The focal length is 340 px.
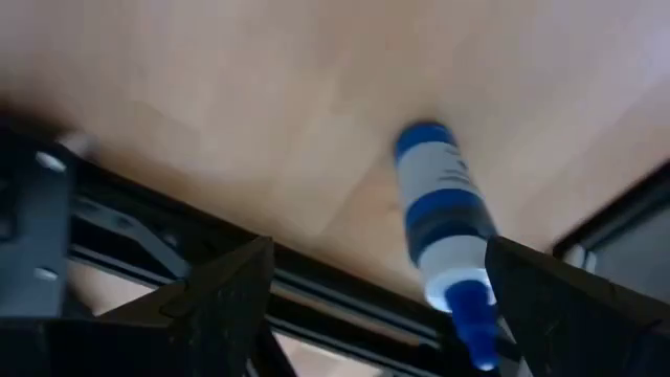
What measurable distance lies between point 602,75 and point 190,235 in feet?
0.799

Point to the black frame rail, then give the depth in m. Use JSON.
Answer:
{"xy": [146, 226], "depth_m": 0.205}

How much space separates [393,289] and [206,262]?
0.208 meters

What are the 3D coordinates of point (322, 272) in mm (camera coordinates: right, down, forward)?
(-11, 58, 246)

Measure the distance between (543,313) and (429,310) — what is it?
20.6cm

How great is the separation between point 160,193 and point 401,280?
180mm

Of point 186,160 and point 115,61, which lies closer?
point 115,61

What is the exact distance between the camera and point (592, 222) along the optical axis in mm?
219

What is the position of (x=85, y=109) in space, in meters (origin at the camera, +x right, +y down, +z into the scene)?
(-0.140, -0.046, 0.186)

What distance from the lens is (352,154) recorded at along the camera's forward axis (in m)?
0.196

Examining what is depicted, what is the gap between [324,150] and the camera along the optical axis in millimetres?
195

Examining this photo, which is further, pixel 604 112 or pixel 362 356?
pixel 362 356

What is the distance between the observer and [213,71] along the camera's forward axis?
6.73 inches

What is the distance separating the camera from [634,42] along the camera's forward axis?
0.155 metres

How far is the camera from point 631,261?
9.01 inches

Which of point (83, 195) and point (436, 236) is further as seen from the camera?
point (83, 195)

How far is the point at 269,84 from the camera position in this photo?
174mm

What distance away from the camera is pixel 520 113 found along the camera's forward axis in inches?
7.00
